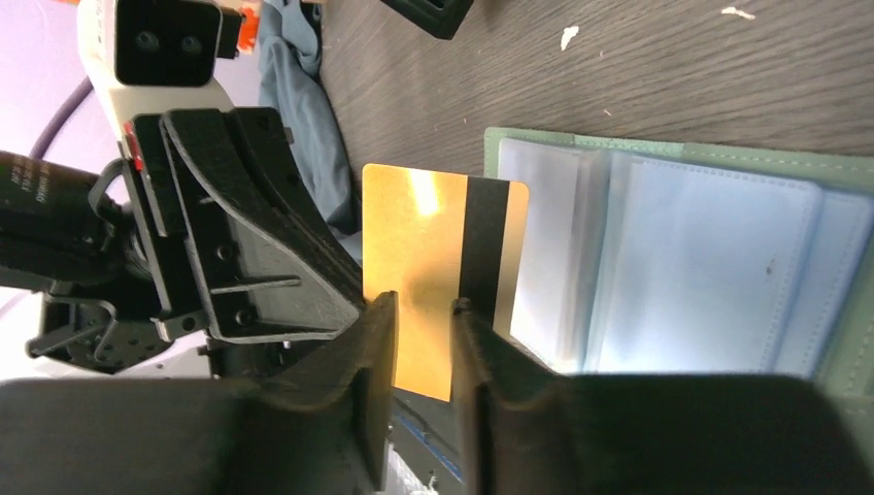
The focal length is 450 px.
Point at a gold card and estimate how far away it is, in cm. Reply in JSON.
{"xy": [444, 219], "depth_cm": 13.9}
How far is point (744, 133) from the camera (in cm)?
12.3
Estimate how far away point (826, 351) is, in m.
0.107
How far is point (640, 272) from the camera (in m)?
0.150
